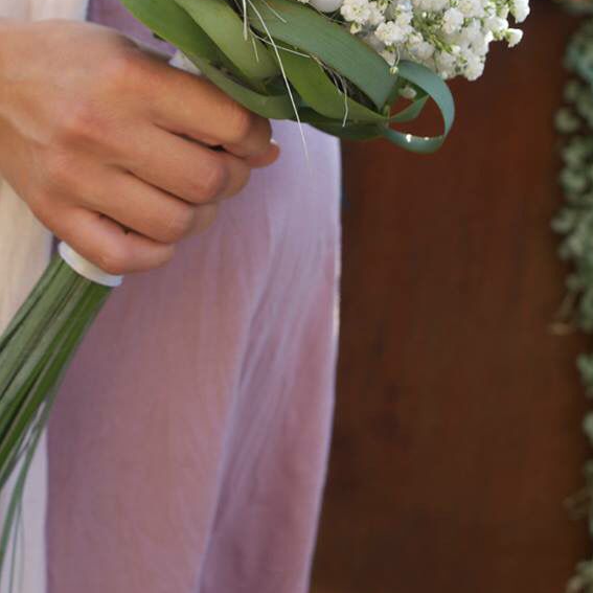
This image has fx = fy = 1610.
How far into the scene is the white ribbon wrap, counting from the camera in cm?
Around 74.2 centimeters
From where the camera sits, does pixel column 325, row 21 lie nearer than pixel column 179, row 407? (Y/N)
Y
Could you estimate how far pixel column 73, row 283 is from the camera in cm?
Around 74.9 centimeters
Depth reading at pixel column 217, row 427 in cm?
Around 83.4 centimeters
